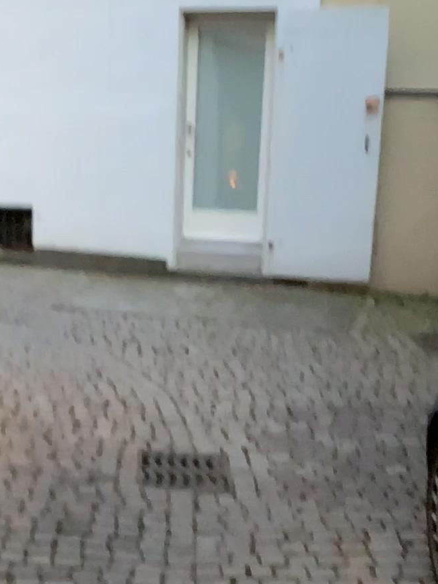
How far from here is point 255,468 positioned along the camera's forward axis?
4.31 meters

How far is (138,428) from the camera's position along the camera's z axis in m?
4.76

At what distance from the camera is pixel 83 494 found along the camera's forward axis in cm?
389

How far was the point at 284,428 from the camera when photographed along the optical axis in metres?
4.90

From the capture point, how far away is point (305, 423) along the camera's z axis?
500 cm

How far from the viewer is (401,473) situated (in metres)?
4.31
